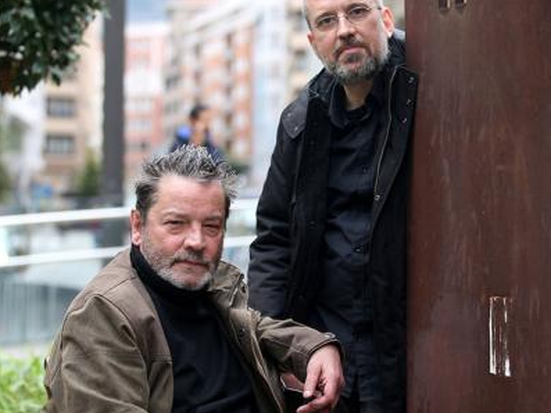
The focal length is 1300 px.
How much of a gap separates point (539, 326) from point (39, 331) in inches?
326

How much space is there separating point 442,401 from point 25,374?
3479mm

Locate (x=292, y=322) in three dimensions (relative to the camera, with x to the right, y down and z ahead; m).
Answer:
(0.05, 0.32, 3.55)

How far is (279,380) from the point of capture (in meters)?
3.51

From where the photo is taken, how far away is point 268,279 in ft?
12.7

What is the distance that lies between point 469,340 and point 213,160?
812 mm

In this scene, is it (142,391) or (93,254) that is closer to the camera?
(142,391)

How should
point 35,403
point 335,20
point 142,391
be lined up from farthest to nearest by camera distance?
1. point 35,403
2. point 335,20
3. point 142,391

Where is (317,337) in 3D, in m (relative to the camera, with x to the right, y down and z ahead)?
(0.11, 0.35, 3.44)

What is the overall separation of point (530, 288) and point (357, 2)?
967 mm

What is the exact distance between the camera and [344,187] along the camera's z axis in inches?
147

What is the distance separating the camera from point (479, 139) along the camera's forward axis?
10.8ft

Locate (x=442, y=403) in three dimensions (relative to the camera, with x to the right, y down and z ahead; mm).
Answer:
(445, 529, 3450)

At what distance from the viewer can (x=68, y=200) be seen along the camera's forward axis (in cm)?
2222

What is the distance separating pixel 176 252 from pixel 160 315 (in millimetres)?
159

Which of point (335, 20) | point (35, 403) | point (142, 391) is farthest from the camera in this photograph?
point (35, 403)

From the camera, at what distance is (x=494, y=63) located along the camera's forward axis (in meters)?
3.23

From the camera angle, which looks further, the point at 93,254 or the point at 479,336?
the point at 93,254

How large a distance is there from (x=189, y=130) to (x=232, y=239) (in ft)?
3.11

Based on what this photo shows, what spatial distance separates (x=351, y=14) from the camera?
11.8 feet

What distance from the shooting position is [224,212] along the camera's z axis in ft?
10.9

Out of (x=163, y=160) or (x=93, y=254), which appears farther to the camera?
(x=93, y=254)

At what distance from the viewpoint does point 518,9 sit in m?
3.15
